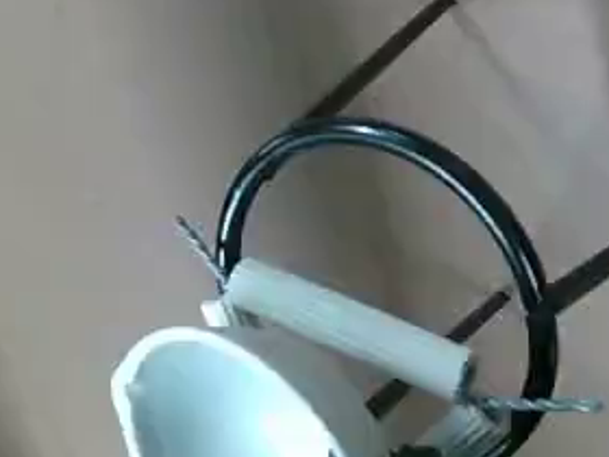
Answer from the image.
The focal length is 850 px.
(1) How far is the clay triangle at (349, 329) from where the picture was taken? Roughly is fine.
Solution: ~17cm
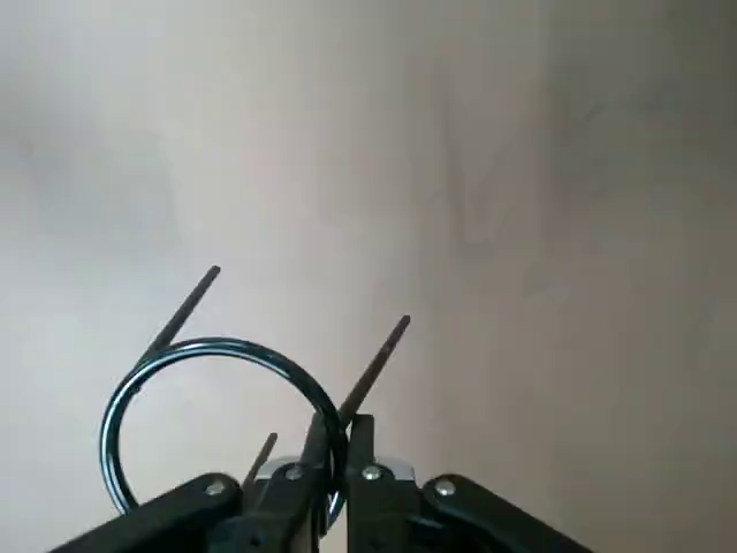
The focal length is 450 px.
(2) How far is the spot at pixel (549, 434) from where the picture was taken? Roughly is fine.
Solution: ~36cm
